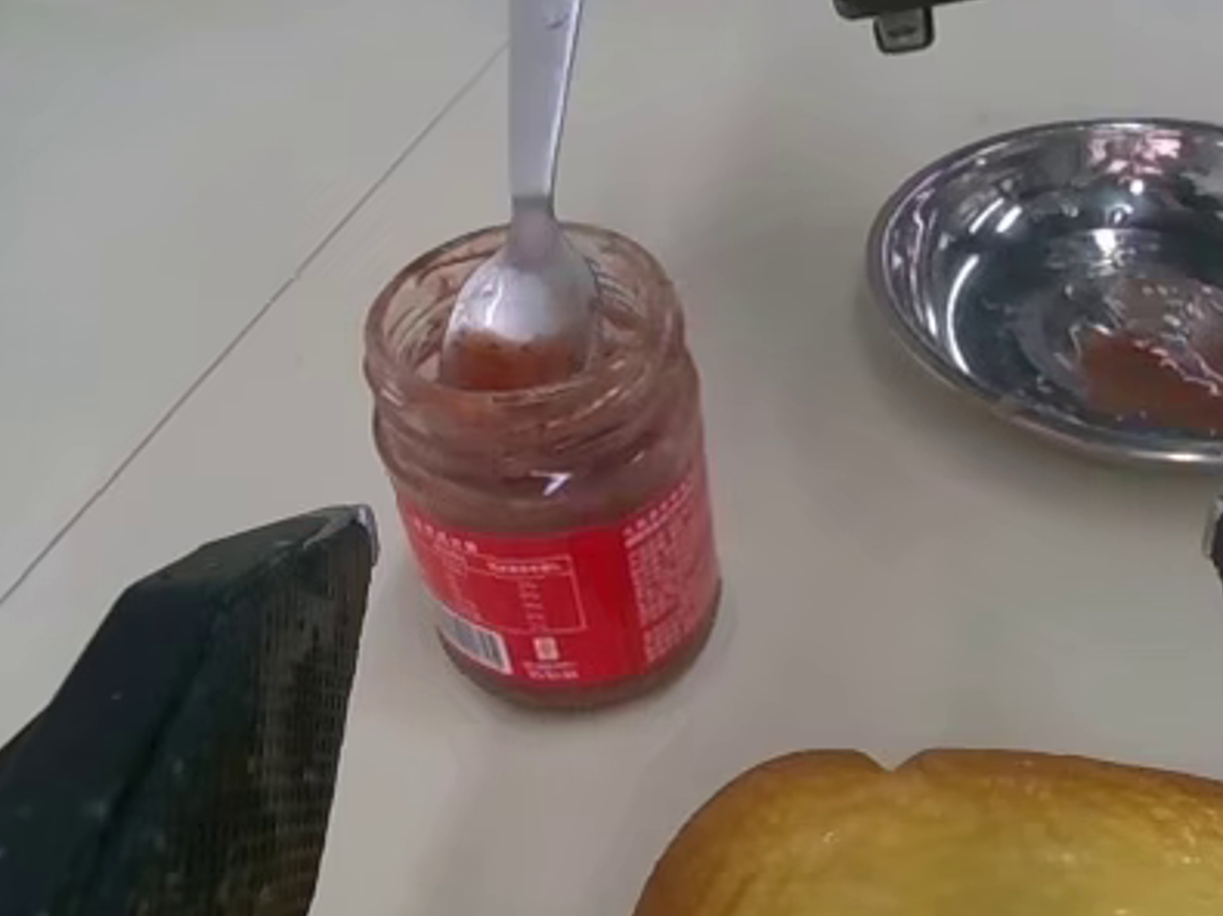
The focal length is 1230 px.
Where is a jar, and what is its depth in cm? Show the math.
Pixel: (546, 475)
Endpoints: (395, 489), (701, 445)
Size in the image = √((701 - 395)² + (489 - 445)²) = 309 px
Physical size ≈ 5.4 cm
Distance = focal length · physical size / size in the image = 1230 · 5.4 / 309 = 21.5 cm
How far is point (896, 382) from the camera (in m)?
0.305
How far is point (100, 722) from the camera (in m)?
0.065
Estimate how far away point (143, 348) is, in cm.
35.3
